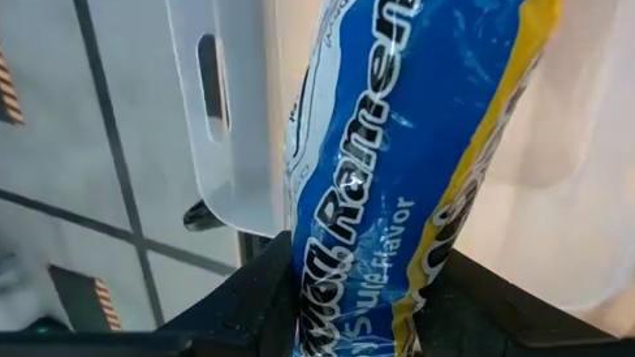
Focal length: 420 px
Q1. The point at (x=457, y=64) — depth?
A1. About 5.8 centimetres from the camera.

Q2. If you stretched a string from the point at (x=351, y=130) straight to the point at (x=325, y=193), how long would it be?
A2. Around 1.2 centimetres, point to point.

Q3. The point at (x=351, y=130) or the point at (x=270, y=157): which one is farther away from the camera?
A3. The point at (x=270, y=157).

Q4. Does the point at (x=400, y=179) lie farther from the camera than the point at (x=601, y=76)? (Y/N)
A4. N

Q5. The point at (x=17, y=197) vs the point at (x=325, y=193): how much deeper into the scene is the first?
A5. The point at (x=17, y=197) is 202.3 centimetres farther back.

